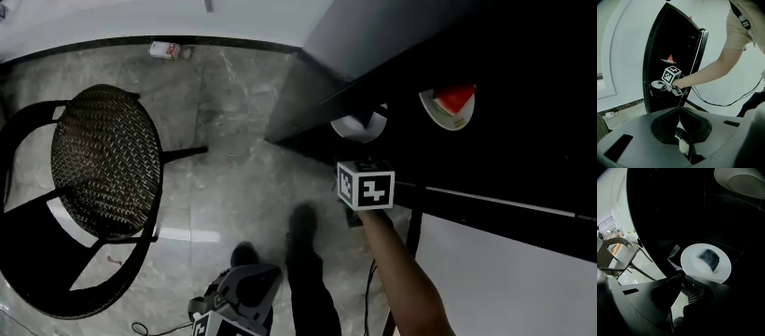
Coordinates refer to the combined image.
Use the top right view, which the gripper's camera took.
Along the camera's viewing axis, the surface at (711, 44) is 55.2 centimeters out.
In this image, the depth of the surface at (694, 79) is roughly 22.3 centimeters.
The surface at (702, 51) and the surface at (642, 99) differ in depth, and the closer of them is the surface at (702, 51).
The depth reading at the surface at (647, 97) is 28.4 centimeters.
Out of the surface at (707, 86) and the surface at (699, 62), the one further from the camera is the surface at (707, 86).
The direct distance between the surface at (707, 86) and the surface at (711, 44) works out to 65.4 centimeters.
